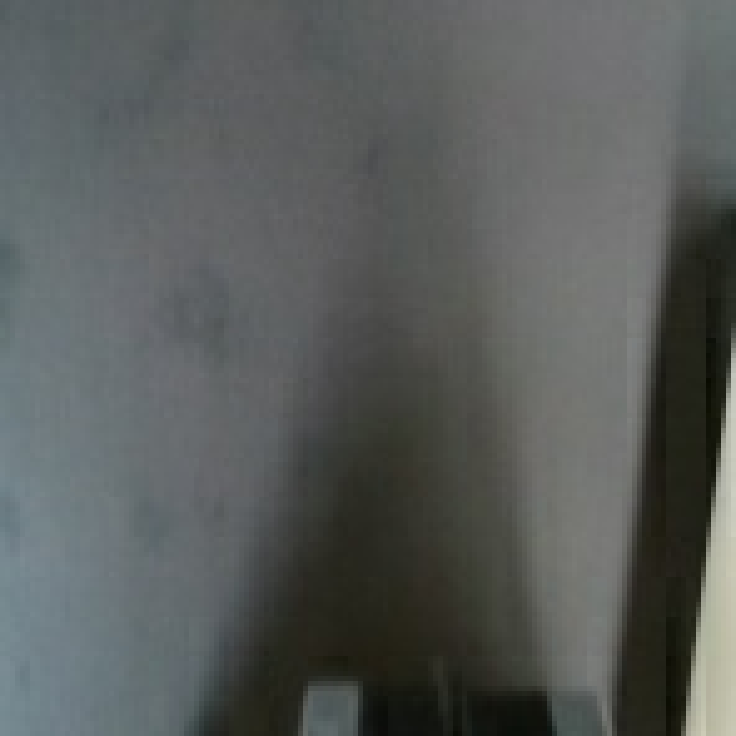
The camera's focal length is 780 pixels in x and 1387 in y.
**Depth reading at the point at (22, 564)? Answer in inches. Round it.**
8 in

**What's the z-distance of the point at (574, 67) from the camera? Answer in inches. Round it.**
7 in

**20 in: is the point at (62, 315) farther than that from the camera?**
no

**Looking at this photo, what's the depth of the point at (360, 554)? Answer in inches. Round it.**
8 in

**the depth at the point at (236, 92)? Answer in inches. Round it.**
7 in

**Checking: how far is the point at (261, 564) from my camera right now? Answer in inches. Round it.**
8 in

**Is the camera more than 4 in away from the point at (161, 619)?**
yes

